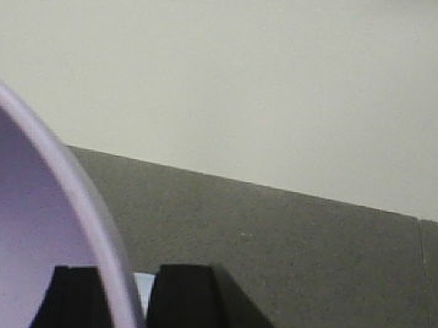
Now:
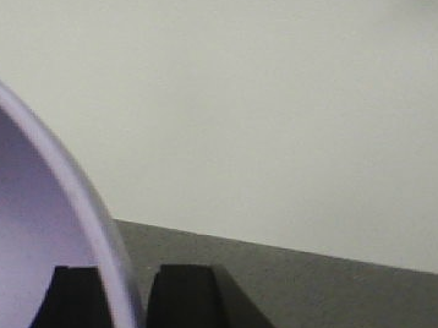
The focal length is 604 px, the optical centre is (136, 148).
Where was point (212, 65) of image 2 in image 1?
[231, 33]
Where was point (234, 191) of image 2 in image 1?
[241, 139]
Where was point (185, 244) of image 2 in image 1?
[197, 180]
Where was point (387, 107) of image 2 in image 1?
[369, 74]
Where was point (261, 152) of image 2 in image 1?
[266, 107]
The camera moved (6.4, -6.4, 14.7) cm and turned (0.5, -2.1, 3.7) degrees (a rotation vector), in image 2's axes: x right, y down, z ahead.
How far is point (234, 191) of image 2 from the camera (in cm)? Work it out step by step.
Match in image 1: (241, 139)
Lens distortion: small
Without the rotation = (241, 139) rotated by (-0.5, 2.1, -3.7) degrees = (263, 137)
Parallax in y = 137 - 191 = -54 px
Pixels from centre = 137 - 148 = -11 px
Depth = (focal length · move down - pixels from centre · move ahead) / parallax = (604 · (-6.4) - (-11) · 14.7) / (-54) = (-3865.6 - (-161.7)) / (-54) = -3703.9 / (-54) = 68.6 cm
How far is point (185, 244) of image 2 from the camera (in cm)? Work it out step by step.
Match in image 1: (197, 180)
Lens distortion: small
Without the rotation = (197, 180) rotated by (-0.5, 2.1, -3.7) degrees = (222, 181)
Parallax in y = 181 - 244 = -63 px
Pixels from centre = 181 - 148 = 33 px
Depth = (focal length · move down - pixels from centre · move ahead) / parallax = (604 · (-6.4) - 33 · 14.7) / (-63) = (-3865.6 - 485.1) / (-63) = -4350.7 / (-63) = 69.1 cm
